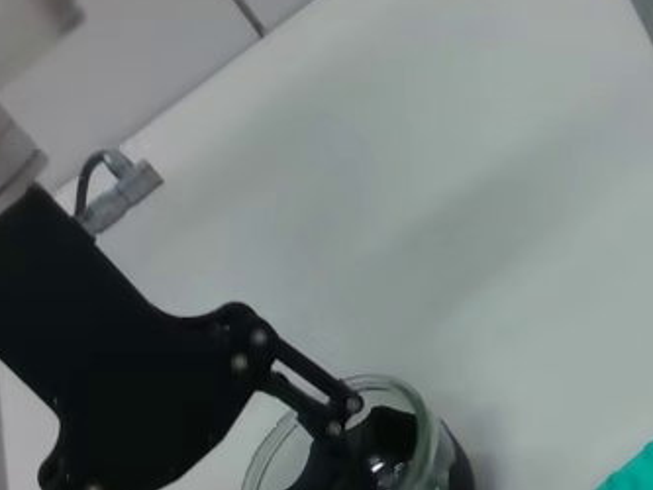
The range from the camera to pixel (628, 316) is 439 mm.
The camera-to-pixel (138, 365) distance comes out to 340 mm.
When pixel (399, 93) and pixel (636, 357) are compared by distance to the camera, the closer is pixel (636, 357).
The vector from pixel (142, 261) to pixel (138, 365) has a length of 347 mm.
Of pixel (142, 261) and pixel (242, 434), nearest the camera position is pixel (242, 434).
